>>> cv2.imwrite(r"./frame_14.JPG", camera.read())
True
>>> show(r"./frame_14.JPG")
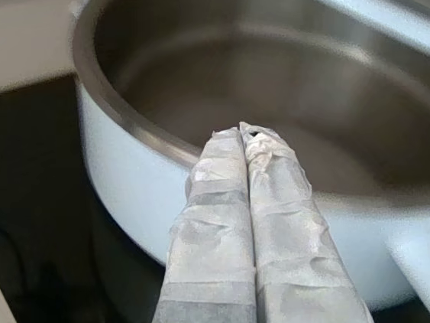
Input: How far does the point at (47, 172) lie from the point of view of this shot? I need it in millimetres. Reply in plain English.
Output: Roughly 367 millimeters from the viewpoint.
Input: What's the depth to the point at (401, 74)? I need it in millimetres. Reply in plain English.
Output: The point at (401, 74) sits about 430 millimeters away.
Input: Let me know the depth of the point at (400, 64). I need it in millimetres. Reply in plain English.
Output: It's roughly 432 millimeters from the lens.
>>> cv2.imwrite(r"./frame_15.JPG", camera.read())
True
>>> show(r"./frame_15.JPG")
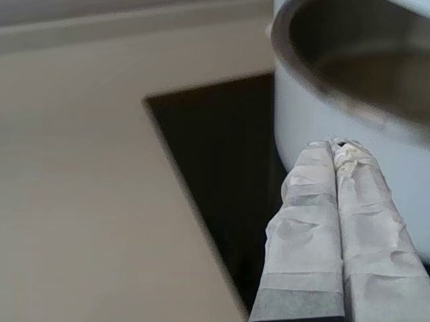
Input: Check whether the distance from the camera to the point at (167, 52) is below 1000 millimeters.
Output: yes
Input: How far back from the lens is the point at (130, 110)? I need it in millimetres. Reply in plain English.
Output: Maybe 471 millimeters.
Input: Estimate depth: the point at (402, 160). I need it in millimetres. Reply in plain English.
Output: I'd say 236 millimeters.
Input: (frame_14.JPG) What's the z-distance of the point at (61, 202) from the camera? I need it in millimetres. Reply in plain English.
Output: The camera is 347 millimeters from the point at (61, 202).
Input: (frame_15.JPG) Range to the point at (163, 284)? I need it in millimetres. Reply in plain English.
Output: It's about 292 millimeters away.
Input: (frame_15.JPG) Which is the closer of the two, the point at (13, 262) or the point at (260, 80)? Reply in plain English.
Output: The point at (13, 262), it seems.
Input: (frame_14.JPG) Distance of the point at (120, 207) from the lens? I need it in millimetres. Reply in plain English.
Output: Its depth is about 313 millimeters.
